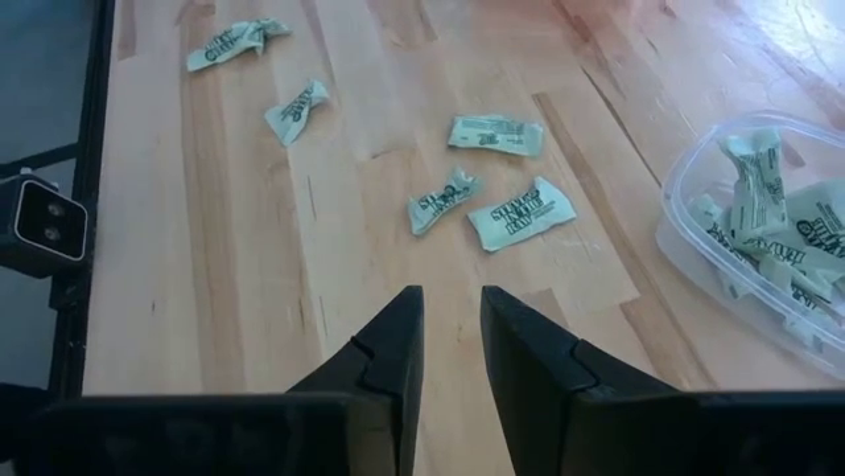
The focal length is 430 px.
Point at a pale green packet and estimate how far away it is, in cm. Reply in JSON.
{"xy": [508, 222], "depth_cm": 25.6}
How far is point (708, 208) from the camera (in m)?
0.242
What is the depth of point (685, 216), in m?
0.207
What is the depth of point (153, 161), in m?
0.317
